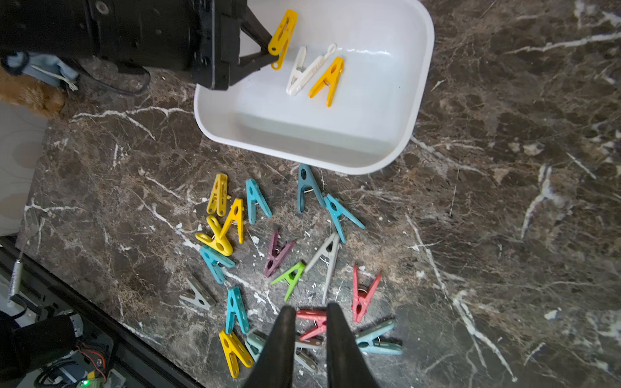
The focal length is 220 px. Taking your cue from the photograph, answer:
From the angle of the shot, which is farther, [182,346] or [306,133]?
[182,346]

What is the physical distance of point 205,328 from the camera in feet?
1.014

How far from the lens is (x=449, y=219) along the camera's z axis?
23.2 centimetres

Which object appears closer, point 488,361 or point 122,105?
point 488,361

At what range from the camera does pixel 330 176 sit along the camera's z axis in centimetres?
27.2

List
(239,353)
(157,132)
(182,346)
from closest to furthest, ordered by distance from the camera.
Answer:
(239,353)
(182,346)
(157,132)

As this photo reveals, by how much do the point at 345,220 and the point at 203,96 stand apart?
22.0 centimetres

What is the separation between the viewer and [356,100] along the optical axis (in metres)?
0.265

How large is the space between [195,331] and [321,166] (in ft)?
0.965

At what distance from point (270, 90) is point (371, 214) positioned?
20.5 cm

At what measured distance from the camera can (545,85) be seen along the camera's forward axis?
21.6 centimetres

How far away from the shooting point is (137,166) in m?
0.367

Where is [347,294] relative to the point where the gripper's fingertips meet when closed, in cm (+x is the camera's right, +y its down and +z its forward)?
(4.5, 6.1, 16.1)

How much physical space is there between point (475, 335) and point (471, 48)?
0.921 feet

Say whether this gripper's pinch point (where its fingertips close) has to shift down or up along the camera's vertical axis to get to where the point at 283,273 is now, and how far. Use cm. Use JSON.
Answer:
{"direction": "down", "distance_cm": 4.6}

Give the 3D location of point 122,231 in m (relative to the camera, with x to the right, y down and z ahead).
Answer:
(-0.317, 0.061, 0.368)

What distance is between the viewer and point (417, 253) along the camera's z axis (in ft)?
0.782

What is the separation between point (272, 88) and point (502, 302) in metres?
0.347

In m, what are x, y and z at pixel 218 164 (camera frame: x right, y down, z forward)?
(-0.133, -0.039, 0.321)

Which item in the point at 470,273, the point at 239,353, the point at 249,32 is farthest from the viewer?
the point at 239,353

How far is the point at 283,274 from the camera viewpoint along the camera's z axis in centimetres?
27.0

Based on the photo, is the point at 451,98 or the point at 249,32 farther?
the point at 451,98

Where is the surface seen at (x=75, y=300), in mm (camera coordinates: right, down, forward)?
(-416, 179, 386)

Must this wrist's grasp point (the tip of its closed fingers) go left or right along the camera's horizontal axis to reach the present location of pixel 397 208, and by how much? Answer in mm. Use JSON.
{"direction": "right", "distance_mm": 100}

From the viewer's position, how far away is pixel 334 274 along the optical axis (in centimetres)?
26.2

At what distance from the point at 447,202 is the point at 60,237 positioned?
65.0 cm

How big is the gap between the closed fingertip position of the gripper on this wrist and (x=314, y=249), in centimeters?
17.7
